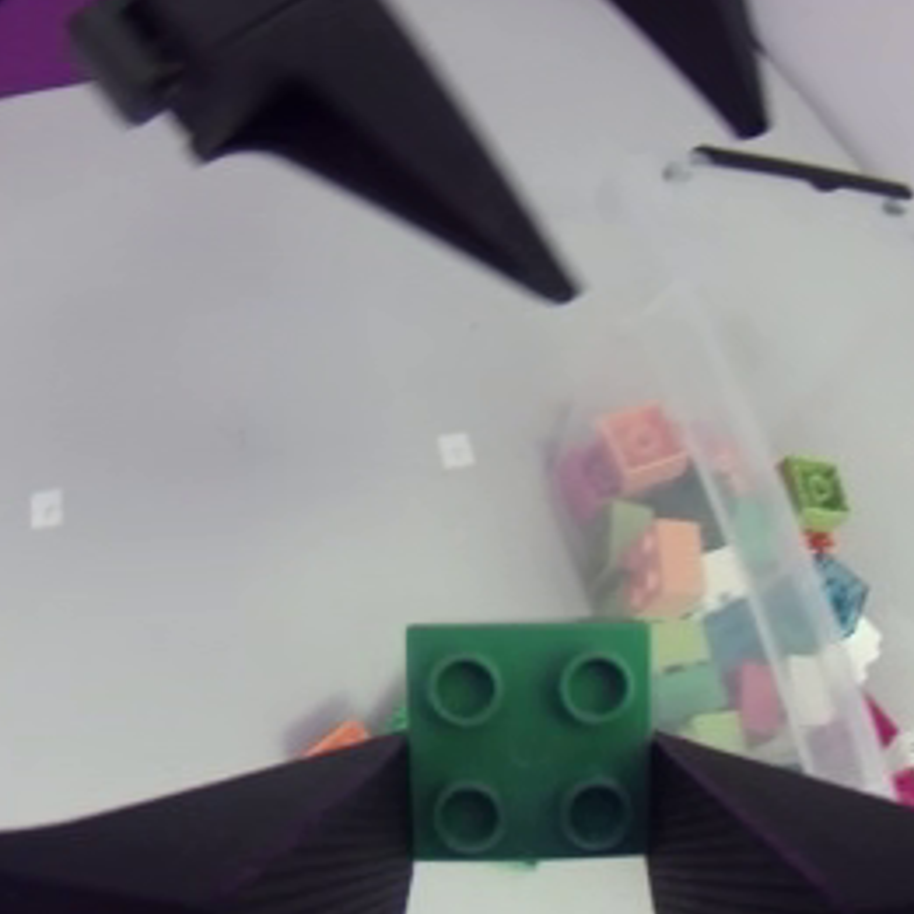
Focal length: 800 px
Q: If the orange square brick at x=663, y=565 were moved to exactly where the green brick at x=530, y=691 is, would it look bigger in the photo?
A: yes
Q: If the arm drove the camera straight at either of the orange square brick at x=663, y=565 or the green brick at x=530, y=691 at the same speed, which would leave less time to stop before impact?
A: the green brick
